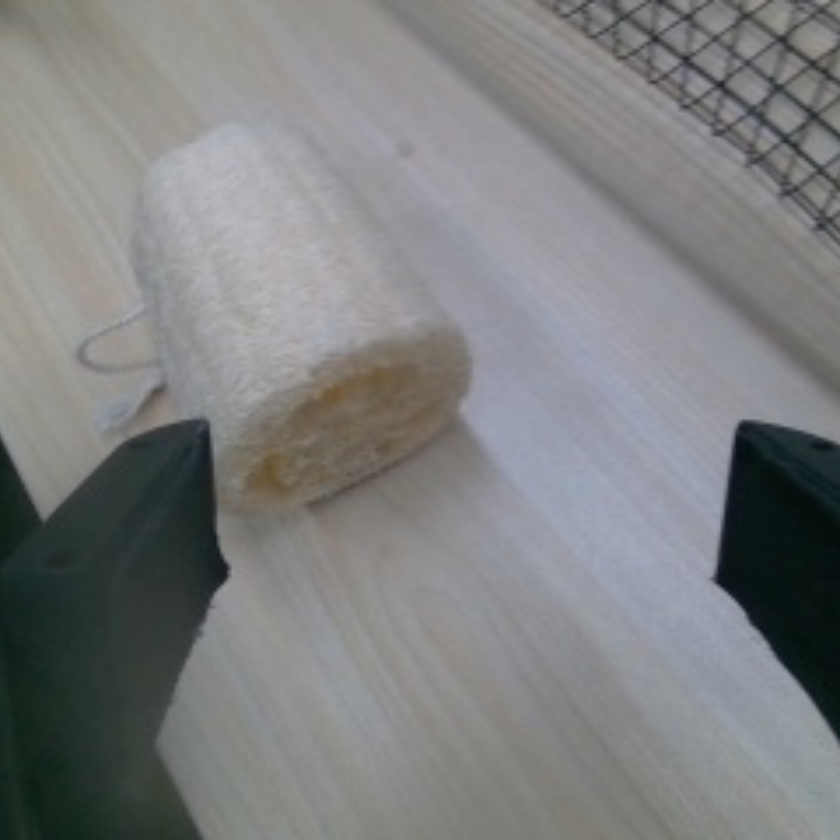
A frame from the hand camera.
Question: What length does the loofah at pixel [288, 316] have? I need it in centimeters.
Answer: Approximately 9.0 cm.

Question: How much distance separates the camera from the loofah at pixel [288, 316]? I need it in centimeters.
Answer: Somewhere near 14.9 cm.

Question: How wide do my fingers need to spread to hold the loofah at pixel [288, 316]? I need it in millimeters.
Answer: That'd be about 55 mm.

